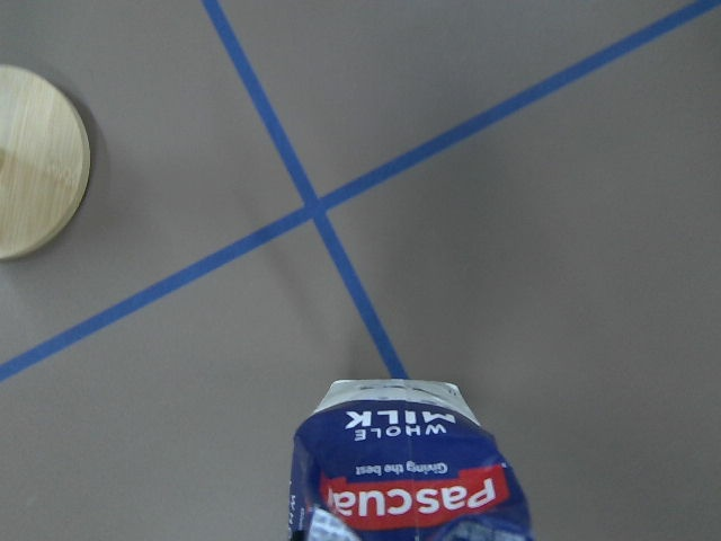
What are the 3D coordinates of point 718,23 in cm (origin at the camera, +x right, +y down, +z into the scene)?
(24.1, -16.9, 35.0)

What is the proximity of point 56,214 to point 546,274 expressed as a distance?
1.055 ft

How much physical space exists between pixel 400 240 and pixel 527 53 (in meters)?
0.15

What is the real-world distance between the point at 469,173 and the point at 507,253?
0.193 feet

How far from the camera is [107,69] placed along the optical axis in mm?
358

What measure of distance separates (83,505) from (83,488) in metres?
0.01

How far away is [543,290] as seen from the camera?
13.50 inches

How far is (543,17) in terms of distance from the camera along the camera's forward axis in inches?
13.89

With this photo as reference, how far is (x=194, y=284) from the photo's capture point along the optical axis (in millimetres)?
348

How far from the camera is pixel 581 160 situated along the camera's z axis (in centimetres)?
34.7

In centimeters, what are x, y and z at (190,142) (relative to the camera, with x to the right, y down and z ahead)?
(-11.5, -8.8, 35.3)

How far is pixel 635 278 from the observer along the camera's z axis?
0.34 m

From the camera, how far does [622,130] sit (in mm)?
347

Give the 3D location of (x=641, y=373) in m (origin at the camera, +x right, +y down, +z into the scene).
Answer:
(0.181, 0.065, 0.338)

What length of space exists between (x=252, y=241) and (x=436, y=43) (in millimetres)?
182

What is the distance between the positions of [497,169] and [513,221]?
0.118 ft

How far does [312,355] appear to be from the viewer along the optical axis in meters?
0.34

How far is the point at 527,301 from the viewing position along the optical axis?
0.34 m
